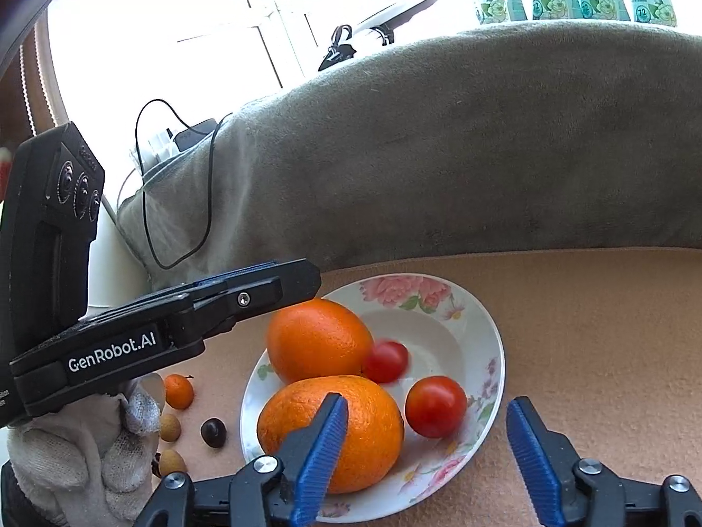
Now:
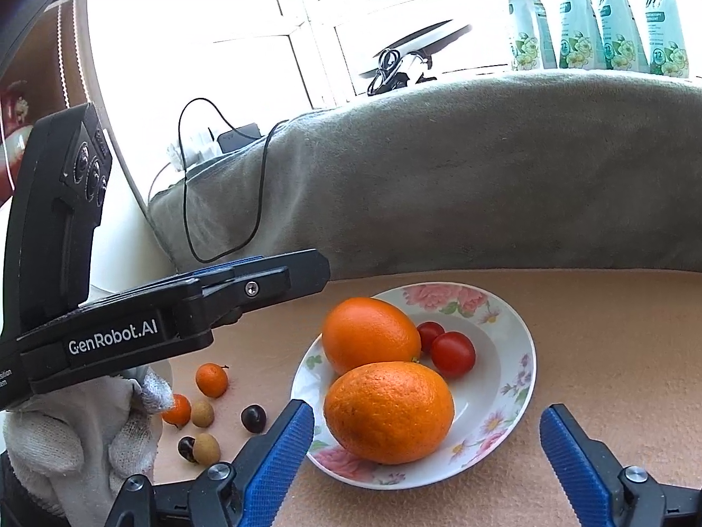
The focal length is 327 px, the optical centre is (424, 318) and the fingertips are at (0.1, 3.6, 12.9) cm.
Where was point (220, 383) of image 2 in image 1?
[185, 394]
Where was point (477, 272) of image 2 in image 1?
[446, 259]
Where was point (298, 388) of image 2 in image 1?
[248, 402]
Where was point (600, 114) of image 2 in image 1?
[574, 65]
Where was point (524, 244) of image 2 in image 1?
[495, 224]
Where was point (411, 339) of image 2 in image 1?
[358, 345]
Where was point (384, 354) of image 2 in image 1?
[325, 364]
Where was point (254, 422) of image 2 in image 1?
[212, 436]
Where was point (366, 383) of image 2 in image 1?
[290, 407]
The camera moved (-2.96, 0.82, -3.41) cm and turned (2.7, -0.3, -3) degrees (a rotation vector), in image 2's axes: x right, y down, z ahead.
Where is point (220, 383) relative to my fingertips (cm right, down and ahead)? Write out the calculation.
Same point in image 1: (185, 394)
Lens distortion: too large to triangulate
Estimated depth: about 28.4 cm
Right of the camera: about -20.9 cm
Down from the camera: about 6.7 cm
From the fingertips = (right, down, depth) - fingertips = (-20.9, 6.7, 28.4) - (0.1, 3.6, 12.9) = (-21.0, 3.1, 15.5) cm
Between the fingers? no
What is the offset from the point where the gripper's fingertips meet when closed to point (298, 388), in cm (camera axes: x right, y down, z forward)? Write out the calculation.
Same point in image 1: (248, 402)
Lens distortion: too large to triangulate
Estimated depth: about 23.5 cm
Right of the camera: about -9.7 cm
Down from the camera: about 5.4 cm
From the fingertips = (right, down, depth) - fingertips = (-9.7, 5.4, 23.5) - (0.1, 3.6, 12.9) = (-9.8, 1.8, 10.6) cm
Between the fingers? no
